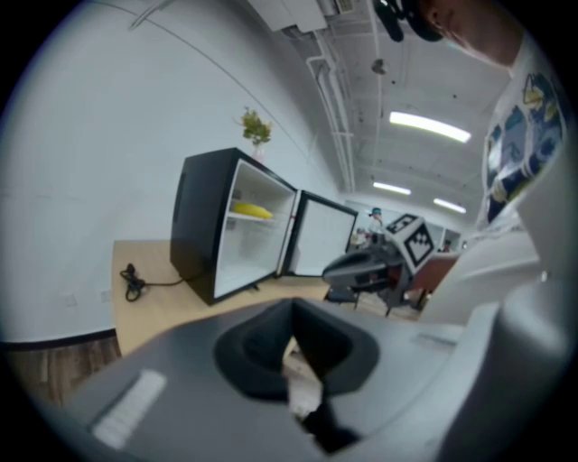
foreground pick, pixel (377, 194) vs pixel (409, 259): pixel (409, 259)
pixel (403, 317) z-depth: 1.63 meters
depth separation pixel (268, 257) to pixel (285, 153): 0.90 meters
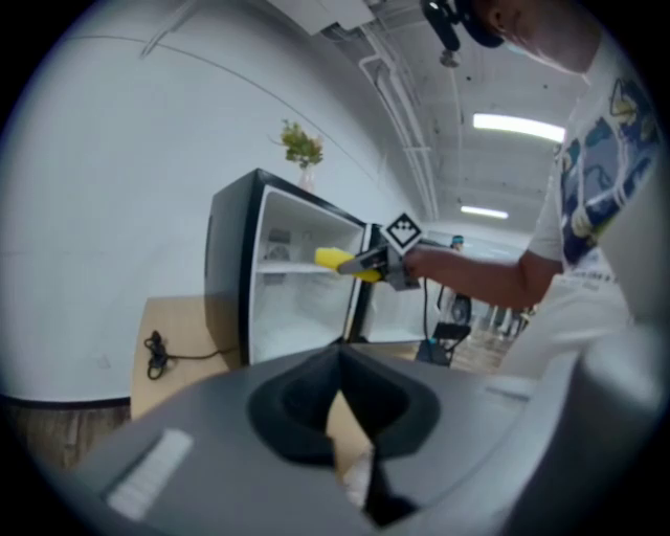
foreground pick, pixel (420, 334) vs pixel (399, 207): pixel (420, 334)
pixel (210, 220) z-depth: 0.40 meters
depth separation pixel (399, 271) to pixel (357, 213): 1.43 meters
